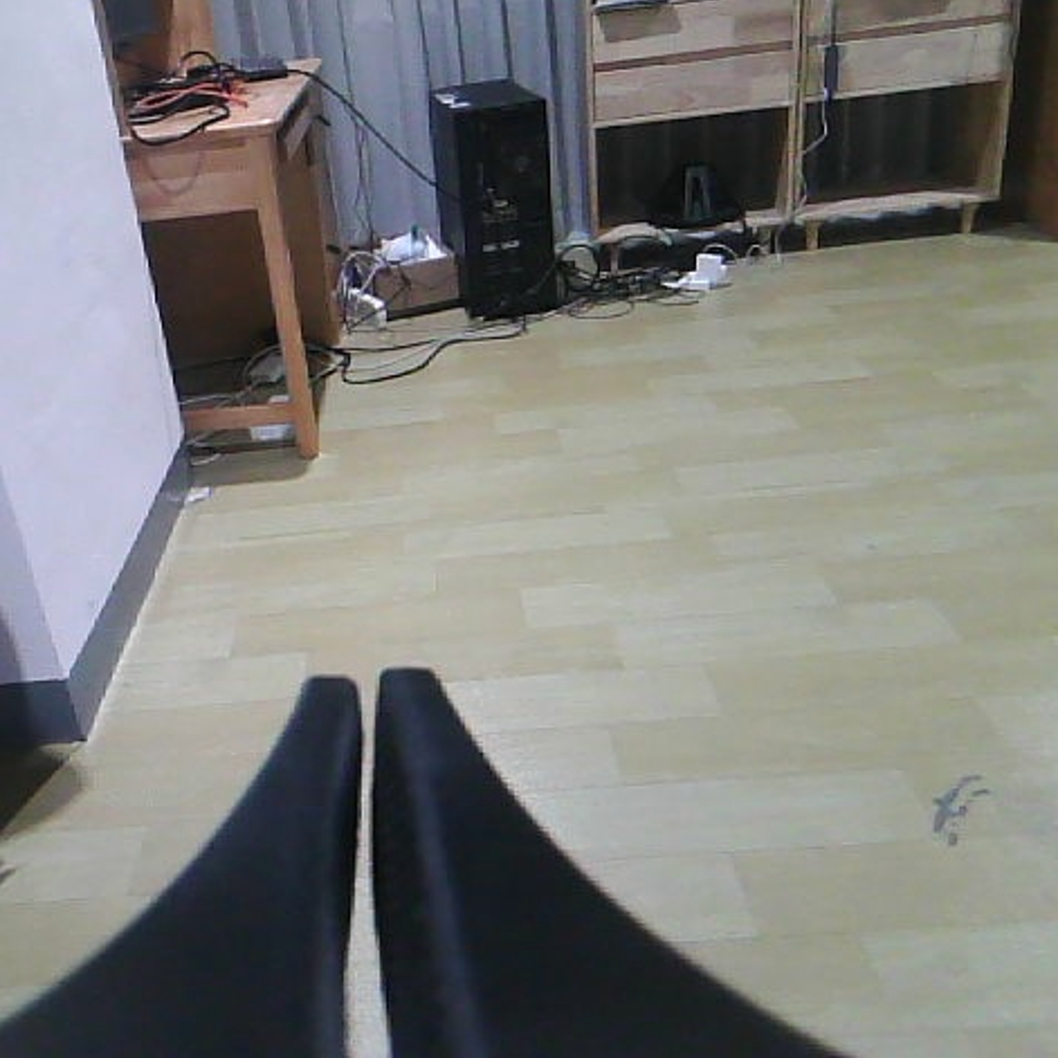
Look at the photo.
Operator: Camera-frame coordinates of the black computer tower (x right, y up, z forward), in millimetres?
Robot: (332, 913, 2942)
